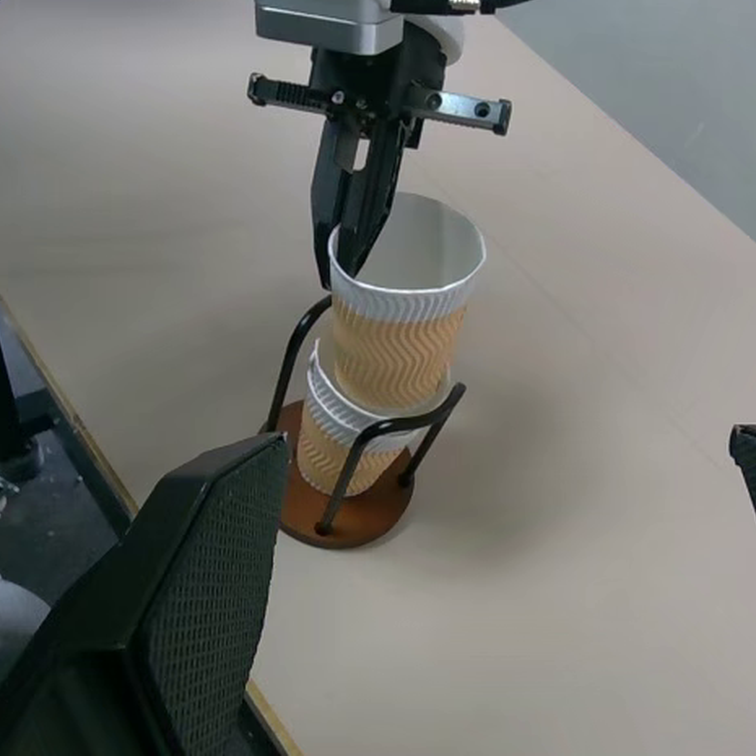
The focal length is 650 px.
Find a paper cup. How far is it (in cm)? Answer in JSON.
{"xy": [402, 309], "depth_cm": 26.7}
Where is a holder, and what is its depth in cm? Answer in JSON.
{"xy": [369, 516], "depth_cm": 37.8}
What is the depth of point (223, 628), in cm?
7.5
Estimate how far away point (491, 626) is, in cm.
37.0
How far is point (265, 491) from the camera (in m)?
0.094
